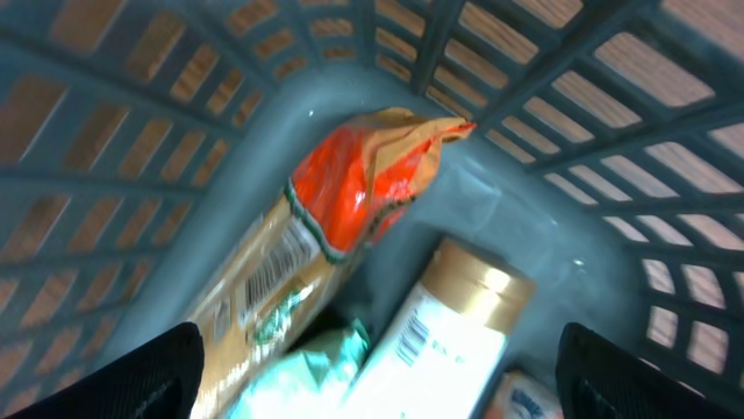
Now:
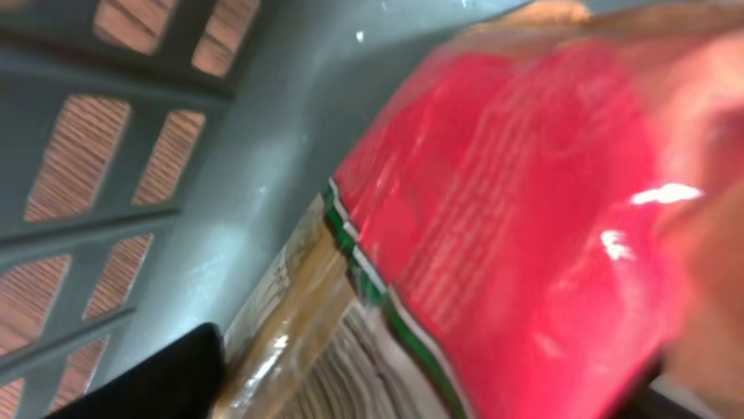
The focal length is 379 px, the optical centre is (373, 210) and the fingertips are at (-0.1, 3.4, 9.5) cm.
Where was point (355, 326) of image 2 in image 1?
[291, 227]
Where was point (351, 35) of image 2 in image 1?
[307, 112]
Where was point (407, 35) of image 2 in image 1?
[333, 114]
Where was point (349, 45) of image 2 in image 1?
[305, 117]
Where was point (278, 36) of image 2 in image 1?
[270, 110]
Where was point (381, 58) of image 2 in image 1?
[322, 125]
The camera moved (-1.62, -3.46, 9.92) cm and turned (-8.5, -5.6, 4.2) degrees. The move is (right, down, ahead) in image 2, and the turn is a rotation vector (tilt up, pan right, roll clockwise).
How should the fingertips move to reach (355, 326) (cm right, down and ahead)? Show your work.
Same point in image 1: (291, 227)
Lens distortion: small
Without the rotation = (291, 227) rotated by (8.5, 5.6, -4.2) degrees = (328, 175)
Disparity in y = 175 - 326 = -151 px
Pixels from centre = 175 - 210 = -35 px
Depth = (focal length * move down - pixels from centre * move ahead) / disparity = (379 * (-3.46) - (-35) * 9.92) / (-151) = (-1311.34 - (-347.2)) / (-151) = -964.14 / (-151) = 6.4 cm
Right of the camera = (x - centre x) * depth / focal length = (355 - 373) * 6.4 / 379 = -0.3 cm
Down from the camera = (y - centre y) * depth / focal length = (326 - 210) * 6.4 / 379 = 2.0 cm
From the fingertips = (right, down, depth) - fingertips = (-0.3, 2.0, 6.4) - (-0.1, 3.4, 9.5) = (-0.2, -1.4, -3.1) cm
Between the fingers? no
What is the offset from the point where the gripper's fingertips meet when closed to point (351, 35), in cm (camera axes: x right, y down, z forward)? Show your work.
Same point in image 1: (307, 112)
Lens distortion: small, but the shift is too small to rely on once the turn is undone
Depth ≈ 10.6 cm
Right of the camera = (x - centre x) * depth / focal length = (351 - 373) * 10.6 / 379 = -0.6 cm
Down from the camera = (y - centre y) * depth / focal length = (35 - 210) * 10.6 / 379 = -4.9 cm
From the fingertips = (right, down, depth) - fingertips = (-0.6, -4.9, 10.6) - (-0.1, 3.4, 9.5) = (-0.5, -8.3, 1.1) cm
Between the fingers? no
